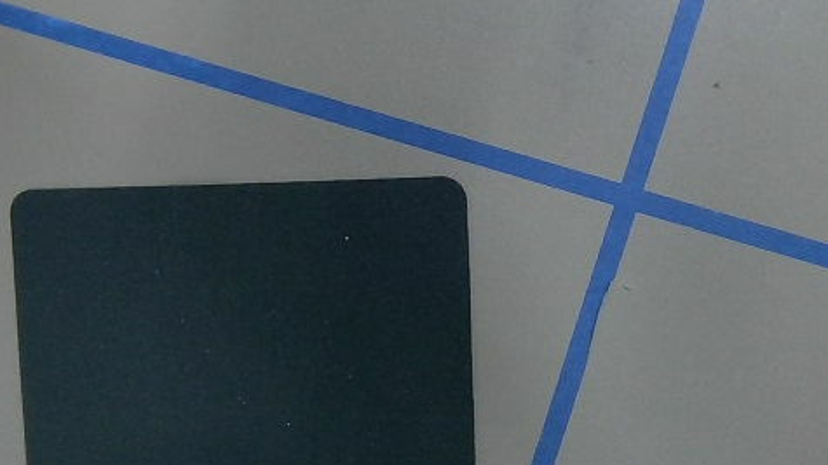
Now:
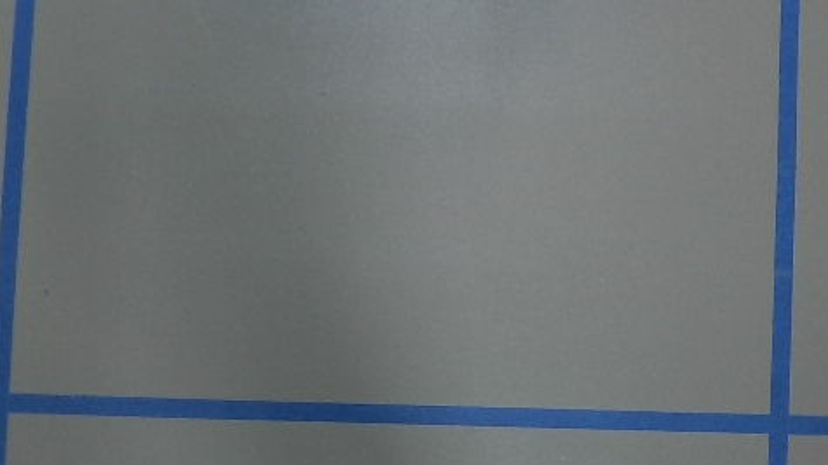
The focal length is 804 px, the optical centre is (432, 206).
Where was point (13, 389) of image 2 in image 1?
[648, 188]
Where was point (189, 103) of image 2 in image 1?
out of view
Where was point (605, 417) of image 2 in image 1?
out of view
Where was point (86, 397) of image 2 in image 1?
[728, 217]
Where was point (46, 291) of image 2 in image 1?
[716, 84]
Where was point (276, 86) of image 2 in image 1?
out of view
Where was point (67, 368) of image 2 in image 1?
[715, 178]
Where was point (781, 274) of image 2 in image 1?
out of view
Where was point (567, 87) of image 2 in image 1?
out of view
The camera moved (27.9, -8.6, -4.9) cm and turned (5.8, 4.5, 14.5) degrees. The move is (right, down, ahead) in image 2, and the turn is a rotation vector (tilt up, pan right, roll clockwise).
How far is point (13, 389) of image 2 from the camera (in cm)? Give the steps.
Same point in image 1: (648, 188)
Lens distortion: small
Without the rotation = (648, 188) rotated by (-5.8, -4.5, -14.5) degrees = (581, 224)
Parallax in x = 581 - 13 = 568 px
Pixels from centre = 581 - 432 = 149 px
Depth = (focal length · move right - pixels from centre · move ahead) / parallax = (804 · 27.9 - 149 · (-4.9)) / 568 = (22431.6 - (-730.1)) / 568 = 23161.7 / 568 = 40.8 cm
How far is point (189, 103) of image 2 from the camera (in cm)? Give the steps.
Same point in image 1: out of view, so can't triangulate
Depth ≈ 41.3 cm
